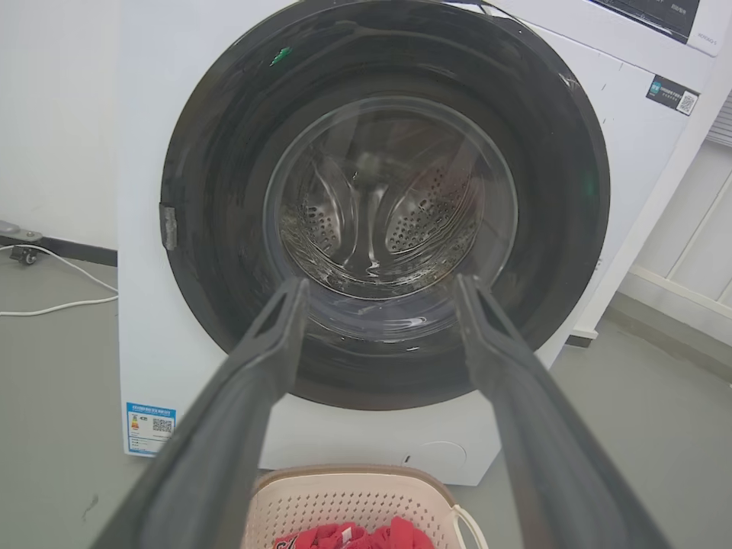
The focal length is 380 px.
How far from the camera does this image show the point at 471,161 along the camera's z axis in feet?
1.41

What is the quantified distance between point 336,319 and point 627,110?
437 millimetres

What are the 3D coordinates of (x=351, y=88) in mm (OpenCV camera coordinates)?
(-15, -184, 367)

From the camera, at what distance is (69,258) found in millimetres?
1065

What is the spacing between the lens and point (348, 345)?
1.667ft

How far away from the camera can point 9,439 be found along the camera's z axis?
2.009 ft

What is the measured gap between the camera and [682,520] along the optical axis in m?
0.76

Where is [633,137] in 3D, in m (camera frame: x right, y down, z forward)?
(0.310, -0.159, 0.407)

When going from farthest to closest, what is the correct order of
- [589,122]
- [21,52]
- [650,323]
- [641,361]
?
[650,323] > [641,361] > [21,52] > [589,122]

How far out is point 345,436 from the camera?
0.61 metres

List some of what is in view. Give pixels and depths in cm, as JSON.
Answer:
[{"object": "door", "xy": [223, 191], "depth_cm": 39.9}, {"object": "machine", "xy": [139, 342], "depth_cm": 50.6}]

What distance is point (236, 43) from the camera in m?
0.33

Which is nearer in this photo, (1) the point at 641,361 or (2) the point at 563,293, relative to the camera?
(2) the point at 563,293

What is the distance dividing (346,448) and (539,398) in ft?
2.05

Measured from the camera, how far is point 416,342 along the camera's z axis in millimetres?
515

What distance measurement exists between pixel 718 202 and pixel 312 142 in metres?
1.93

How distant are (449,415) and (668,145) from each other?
0.48m

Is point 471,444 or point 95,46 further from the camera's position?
point 95,46
